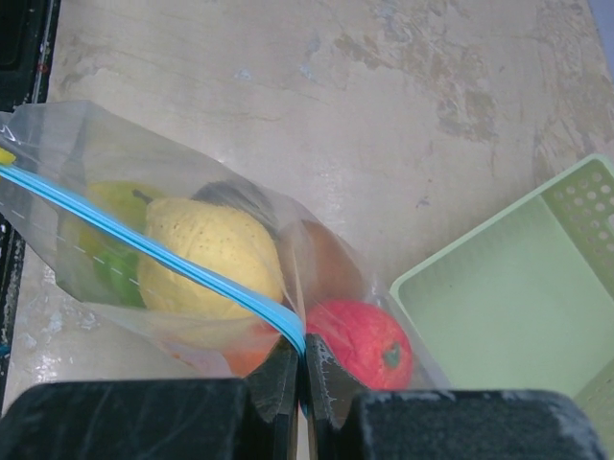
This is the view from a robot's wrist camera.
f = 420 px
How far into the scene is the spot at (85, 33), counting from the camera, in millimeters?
Around 411 millimeters

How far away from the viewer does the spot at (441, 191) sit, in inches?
Around 18 inches

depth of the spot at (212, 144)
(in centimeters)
Around 41 centimeters

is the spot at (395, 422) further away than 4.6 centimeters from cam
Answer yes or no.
No

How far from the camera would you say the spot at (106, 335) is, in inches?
Around 13 inches

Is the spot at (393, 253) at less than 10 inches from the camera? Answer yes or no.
No

